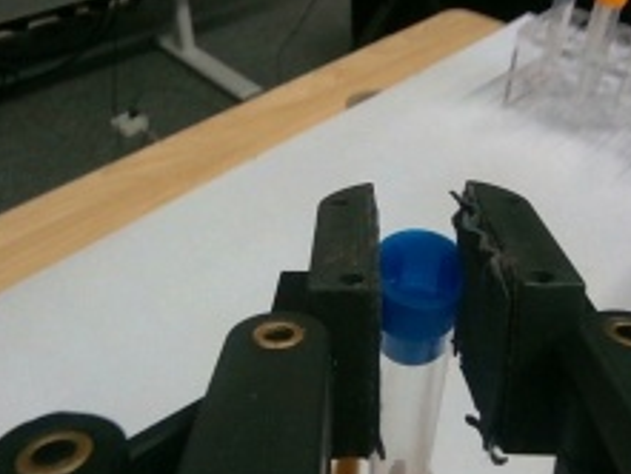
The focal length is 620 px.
Which of the two, the blue-capped tube at (415, 346) or the surface at (27, 395), is further from the camera? Reply in plain English. -> Comparing how far the blue-capped tube at (415, 346) and the surface at (27, 395) are from the camera, the farther is the surface at (27, 395).
Calculate the distance from the blue-capped tube at (415, 346) to the surface at (112, 9). A rough figure will do. Reply in plain English. -> distance from the blue-capped tube at (415, 346) to the surface at (112, 9) is roughly 2.3 m
Checking: how far is the surface at (187, 52) from my camera right now? A rough figure will do. Reply in plain English. -> The distance between the lens and the surface at (187, 52) is 1.9 m.
Work out how far the surface at (12, 155) is from the surface at (52, 44). A rough figure will do. Reply in plain English. -> The segment joining the surface at (12, 155) and the surface at (52, 44) has a length of 0.6 m.
Does the camera see the surface at (112, 9) from a shorter distance than the surface at (384, 98)? (Y/N) -> N
Give me the depth of the surface at (12, 155). A rough figure will do. Reply in plain English. -> The surface at (12, 155) is at a depth of 1.6 m.
How far is the surface at (1, 75) from where the picture was taken? A rough figure will do. Reply in plain English. -> The surface at (1, 75) sits 1.8 m from the camera.
Checking: how far is the surface at (52, 44) from my camera right now? A rough figure will do. Reply in plain English. -> The surface at (52, 44) is at a depth of 2.0 m.
